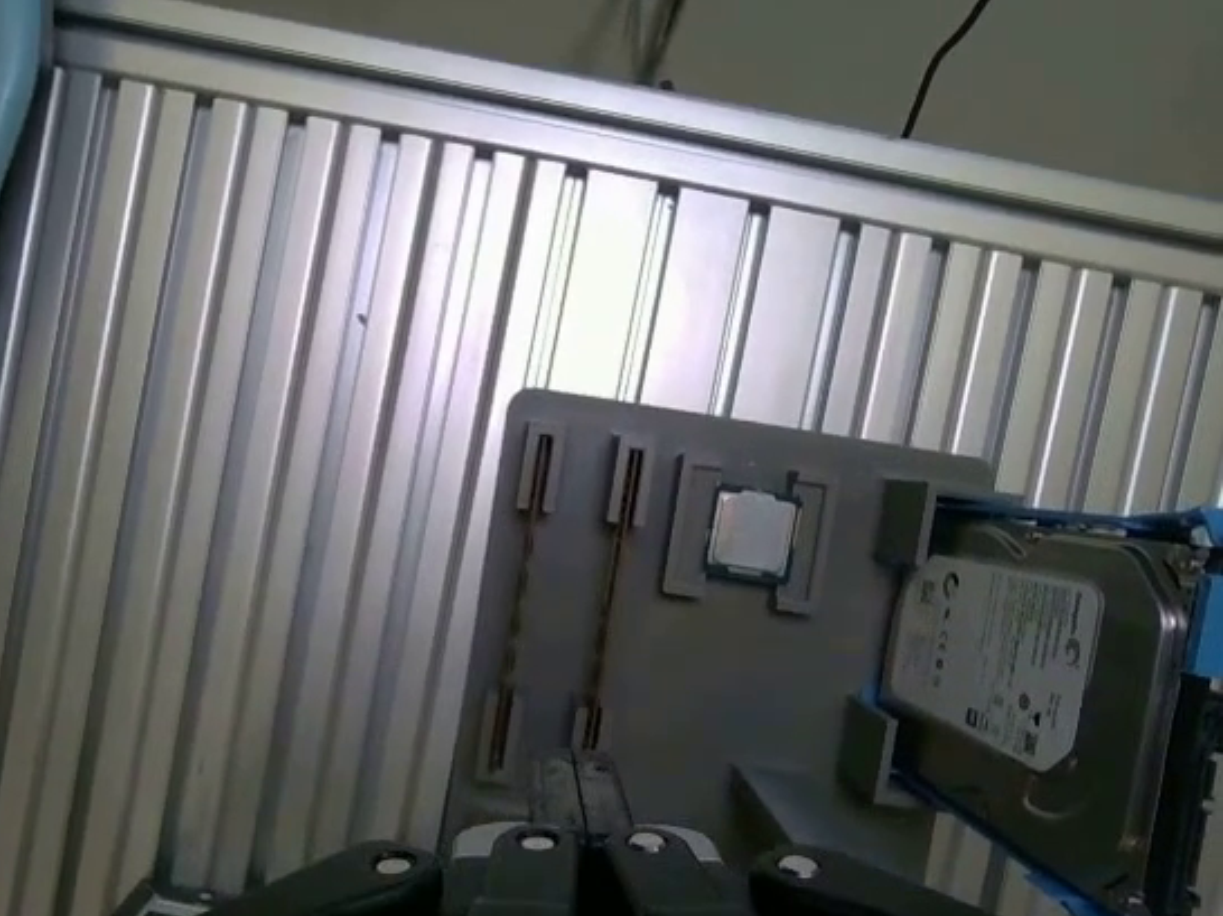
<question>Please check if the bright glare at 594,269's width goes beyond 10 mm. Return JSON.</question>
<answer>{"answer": true}</answer>
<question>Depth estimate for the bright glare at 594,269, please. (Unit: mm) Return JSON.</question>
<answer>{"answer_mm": 372}</answer>
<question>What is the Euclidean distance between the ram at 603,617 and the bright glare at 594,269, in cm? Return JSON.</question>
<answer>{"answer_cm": 14.5}</answer>
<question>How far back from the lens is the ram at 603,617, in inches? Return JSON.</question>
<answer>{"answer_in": 14.3}</answer>
